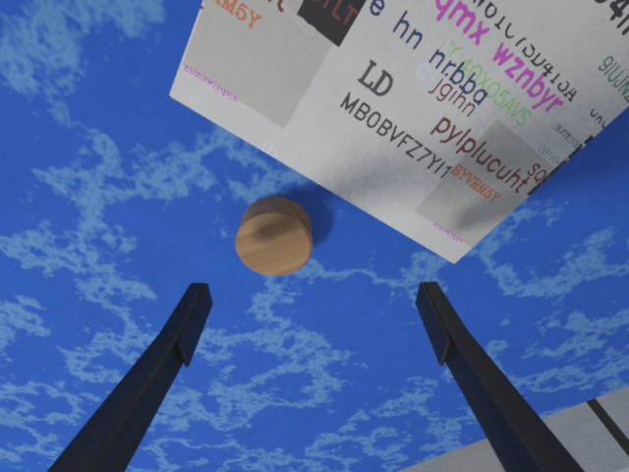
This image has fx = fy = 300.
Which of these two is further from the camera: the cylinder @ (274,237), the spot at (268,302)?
The spot at (268,302).

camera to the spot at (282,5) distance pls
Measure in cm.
Approximately 10.5 cm.

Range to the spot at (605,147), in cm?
Approximately 15.3 cm.

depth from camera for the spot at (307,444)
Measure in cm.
Approximately 31.7 cm.

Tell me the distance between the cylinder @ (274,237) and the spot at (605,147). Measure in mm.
Approximately 172 mm.

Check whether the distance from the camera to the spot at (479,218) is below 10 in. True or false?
True.

